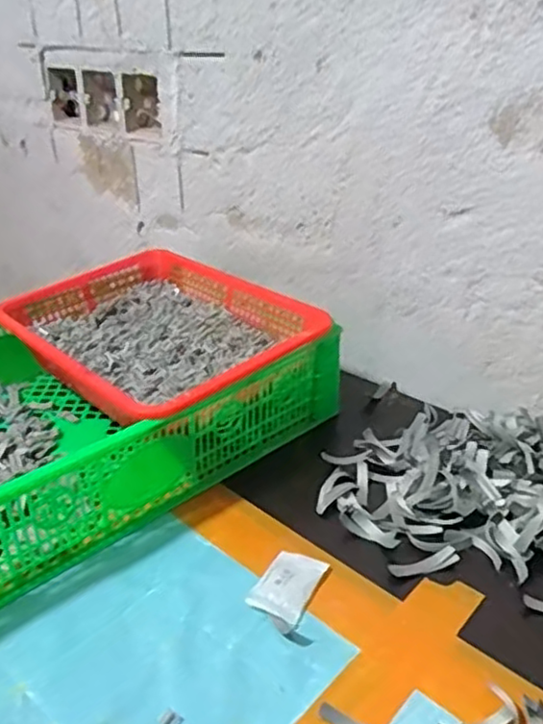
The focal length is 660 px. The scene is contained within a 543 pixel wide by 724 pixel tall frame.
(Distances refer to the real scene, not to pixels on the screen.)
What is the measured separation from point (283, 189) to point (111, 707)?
1.821 feet

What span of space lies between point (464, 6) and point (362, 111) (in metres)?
0.124

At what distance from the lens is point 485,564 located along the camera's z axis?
1.672 feet

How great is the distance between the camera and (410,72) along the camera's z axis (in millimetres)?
614

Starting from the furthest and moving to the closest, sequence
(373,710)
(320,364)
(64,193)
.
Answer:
(64,193) > (320,364) > (373,710)

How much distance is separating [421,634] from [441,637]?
0.013m

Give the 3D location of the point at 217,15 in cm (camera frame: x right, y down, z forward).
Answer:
(-5.8, -36.4, 72.9)

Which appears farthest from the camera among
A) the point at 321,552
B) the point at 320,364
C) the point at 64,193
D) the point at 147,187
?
the point at 64,193

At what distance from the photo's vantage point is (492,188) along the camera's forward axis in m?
0.604

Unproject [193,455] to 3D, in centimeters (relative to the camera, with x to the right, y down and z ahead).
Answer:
(-6.9, 8.2, 57.4)

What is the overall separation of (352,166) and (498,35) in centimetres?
17.4

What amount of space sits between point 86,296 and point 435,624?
50.9cm

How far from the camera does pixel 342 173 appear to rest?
27.43 inches

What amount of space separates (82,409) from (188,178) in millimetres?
337

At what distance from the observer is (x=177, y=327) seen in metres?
0.726

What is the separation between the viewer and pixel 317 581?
492mm

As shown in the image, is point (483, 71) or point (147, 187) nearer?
point (483, 71)

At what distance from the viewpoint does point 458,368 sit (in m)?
0.686

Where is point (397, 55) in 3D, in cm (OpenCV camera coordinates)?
(11.0, -27.0, 61.7)

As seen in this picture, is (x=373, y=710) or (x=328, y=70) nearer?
(x=373, y=710)

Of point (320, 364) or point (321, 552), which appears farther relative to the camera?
point (320, 364)

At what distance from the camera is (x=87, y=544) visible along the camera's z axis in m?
0.522

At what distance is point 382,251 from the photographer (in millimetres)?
699
